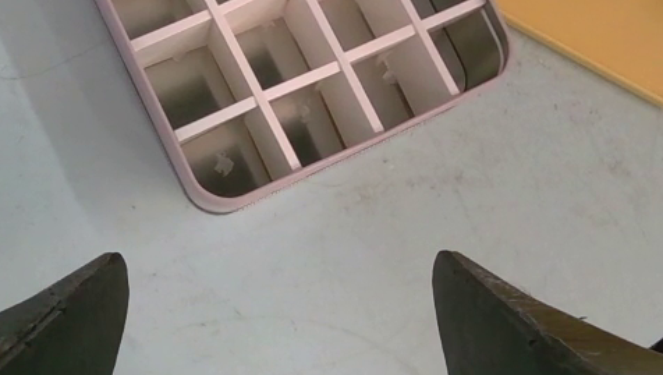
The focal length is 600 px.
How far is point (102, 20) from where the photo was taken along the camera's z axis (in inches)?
12.55

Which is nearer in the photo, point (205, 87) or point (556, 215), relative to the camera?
point (205, 87)

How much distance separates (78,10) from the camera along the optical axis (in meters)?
0.316

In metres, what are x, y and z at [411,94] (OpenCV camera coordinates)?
(0.044, -0.052, 0.340)

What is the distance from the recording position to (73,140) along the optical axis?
30.7cm

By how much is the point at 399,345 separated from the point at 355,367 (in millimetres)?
28

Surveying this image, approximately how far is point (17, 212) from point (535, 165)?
0.300 metres

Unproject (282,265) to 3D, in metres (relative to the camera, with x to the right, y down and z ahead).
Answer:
(-0.028, 0.043, 0.329)

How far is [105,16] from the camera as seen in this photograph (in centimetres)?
29.3

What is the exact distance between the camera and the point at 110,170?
31.0 cm

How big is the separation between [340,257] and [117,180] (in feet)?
0.423

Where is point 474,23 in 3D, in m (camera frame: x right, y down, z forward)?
(0.079, -0.091, 0.340)

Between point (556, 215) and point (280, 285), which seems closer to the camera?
point (280, 285)

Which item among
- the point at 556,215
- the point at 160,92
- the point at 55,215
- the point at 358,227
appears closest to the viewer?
the point at 55,215

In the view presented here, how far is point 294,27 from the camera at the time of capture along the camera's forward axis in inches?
13.00

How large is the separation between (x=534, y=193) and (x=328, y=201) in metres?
0.131

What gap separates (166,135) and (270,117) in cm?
4.9

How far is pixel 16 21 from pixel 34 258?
126 mm

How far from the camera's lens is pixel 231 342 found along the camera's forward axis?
316mm

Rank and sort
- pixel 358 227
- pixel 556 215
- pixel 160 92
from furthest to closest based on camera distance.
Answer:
pixel 556 215 → pixel 358 227 → pixel 160 92

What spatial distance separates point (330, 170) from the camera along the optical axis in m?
0.343

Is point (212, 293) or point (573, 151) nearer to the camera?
point (212, 293)

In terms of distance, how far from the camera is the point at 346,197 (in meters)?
0.344
